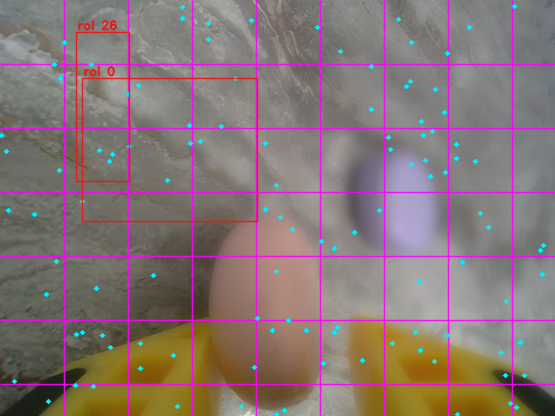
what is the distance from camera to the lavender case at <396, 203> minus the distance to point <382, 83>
Approx. -4.0 cm
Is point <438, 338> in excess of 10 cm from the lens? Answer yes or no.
Yes
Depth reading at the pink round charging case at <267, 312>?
Approx. 7.2 cm
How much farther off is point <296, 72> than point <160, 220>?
Approx. 4.5 cm
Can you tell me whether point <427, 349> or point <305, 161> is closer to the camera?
Point <427, 349>
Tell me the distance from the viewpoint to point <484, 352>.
Approx. 23.7 cm
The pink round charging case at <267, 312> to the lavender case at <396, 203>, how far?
Approx. 9.0 cm
